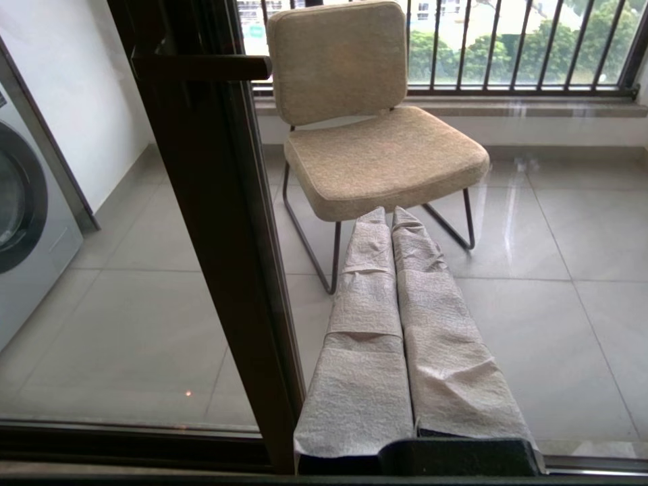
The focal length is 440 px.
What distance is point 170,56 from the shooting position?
0.366 m

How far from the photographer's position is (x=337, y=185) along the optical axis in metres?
1.295

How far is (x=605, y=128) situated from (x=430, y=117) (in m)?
0.910

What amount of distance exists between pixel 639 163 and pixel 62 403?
2.360 metres

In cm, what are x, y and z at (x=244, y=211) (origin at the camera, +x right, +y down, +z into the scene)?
(-9.2, -3.6, 52.2)

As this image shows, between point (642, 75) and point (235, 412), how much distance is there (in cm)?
211.2

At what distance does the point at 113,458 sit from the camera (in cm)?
111.3

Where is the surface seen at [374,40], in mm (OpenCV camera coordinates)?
(180, -706, 1537)

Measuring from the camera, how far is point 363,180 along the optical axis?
1314mm

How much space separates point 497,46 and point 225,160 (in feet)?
5.698

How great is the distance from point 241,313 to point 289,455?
480mm

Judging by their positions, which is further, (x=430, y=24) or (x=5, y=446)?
(x=430, y=24)

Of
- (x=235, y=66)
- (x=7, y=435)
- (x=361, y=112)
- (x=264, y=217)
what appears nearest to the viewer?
(x=235, y=66)

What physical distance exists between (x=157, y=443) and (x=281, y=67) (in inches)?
46.14

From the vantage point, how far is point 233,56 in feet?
1.159

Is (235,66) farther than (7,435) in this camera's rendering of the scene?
No

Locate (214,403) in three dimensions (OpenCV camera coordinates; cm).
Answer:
(-29.6, 43.7, 120.1)

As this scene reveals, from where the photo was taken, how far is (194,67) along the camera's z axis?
358mm

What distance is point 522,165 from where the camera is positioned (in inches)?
74.84

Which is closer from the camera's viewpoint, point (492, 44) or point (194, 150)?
point (194, 150)

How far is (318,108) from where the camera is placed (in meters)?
1.592

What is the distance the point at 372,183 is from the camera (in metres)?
1.300

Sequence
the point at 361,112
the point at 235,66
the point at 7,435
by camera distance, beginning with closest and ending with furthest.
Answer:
the point at 235,66 → the point at 7,435 → the point at 361,112
